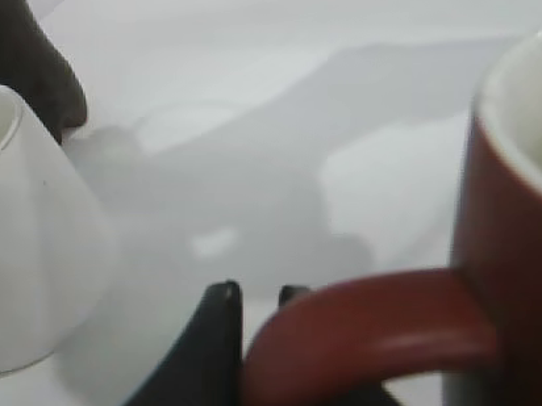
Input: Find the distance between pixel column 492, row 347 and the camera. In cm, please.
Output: 7.2 cm.
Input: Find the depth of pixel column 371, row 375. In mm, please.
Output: 72 mm.
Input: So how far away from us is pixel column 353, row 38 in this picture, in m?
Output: 0.392 m.
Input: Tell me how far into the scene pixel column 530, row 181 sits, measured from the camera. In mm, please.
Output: 66 mm.
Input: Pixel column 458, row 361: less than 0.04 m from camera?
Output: No.
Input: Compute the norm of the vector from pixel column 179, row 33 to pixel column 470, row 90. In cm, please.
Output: 21.6 cm.
